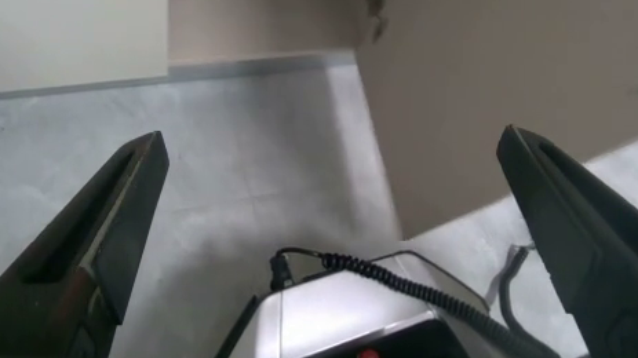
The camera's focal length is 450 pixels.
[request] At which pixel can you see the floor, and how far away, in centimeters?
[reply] (x=331, y=146), 94.7 centimeters
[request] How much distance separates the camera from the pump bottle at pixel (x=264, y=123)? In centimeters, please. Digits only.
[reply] Not in view
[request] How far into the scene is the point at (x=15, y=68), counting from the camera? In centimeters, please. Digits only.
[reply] 62.8
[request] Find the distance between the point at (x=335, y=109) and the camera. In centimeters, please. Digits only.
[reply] 97.8
